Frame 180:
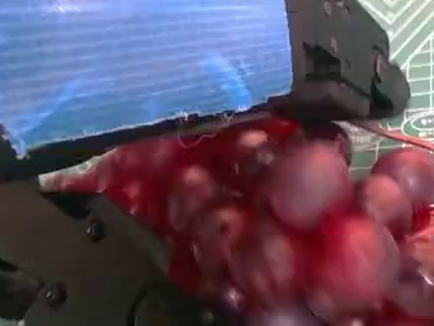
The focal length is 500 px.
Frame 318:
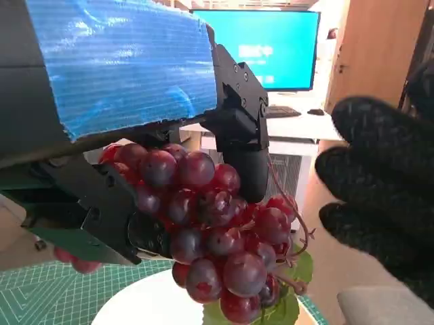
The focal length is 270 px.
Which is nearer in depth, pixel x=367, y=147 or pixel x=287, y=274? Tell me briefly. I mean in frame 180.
That would be pixel x=287, y=274.
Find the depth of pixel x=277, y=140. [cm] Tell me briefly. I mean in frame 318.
Maybe 124.0 cm.
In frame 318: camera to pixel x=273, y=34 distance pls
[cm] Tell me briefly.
Close to 121.8 cm.
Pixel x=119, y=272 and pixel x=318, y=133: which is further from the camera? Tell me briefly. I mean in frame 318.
pixel x=318, y=133
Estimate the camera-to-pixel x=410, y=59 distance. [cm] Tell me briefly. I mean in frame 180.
Around 21.2 cm.
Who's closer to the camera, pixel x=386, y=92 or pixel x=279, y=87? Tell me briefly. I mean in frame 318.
I'd say pixel x=279, y=87.
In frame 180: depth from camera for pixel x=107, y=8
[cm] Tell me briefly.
I'd estimate 6.0 cm.
